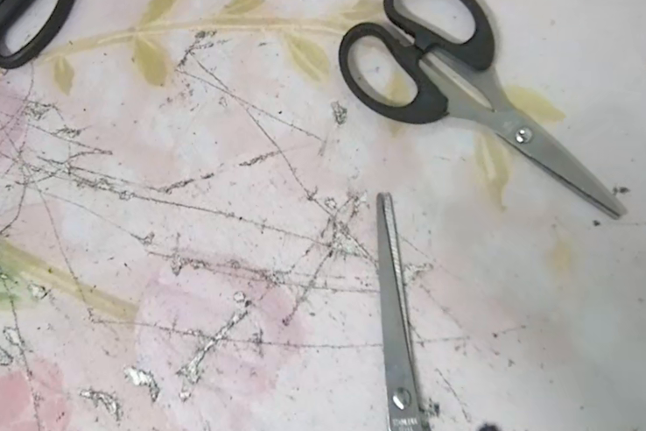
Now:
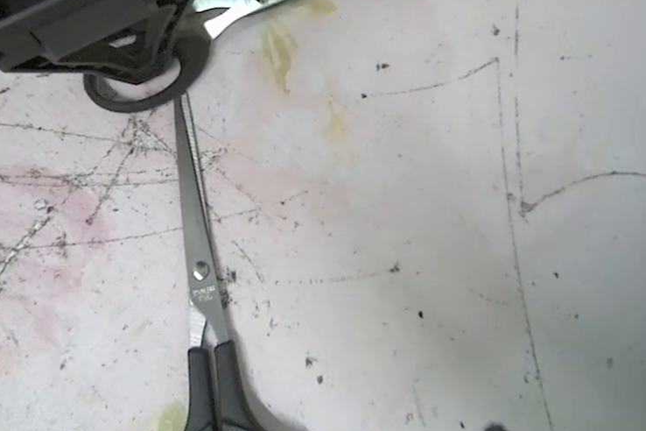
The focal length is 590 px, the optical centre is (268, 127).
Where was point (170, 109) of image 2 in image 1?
[371, 212]
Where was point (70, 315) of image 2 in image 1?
[264, 418]
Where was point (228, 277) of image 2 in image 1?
[430, 409]
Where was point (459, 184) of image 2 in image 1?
out of view
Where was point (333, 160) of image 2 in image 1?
[556, 294]
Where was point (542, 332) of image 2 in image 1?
out of view
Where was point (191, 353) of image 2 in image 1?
out of view
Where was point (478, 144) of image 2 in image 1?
out of view
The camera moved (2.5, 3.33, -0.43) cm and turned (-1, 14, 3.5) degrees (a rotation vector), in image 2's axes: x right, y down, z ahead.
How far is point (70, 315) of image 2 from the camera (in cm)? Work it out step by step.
Same point in image 1: (264, 418)
Lens distortion: small, but non-square pixels can throw off triangulation
Depth ≈ 21.9 cm
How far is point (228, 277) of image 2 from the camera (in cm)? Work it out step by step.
Same point in image 1: (430, 409)
Lens distortion: small, but non-square pixels can throw off triangulation
Depth ≈ 21.7 cm
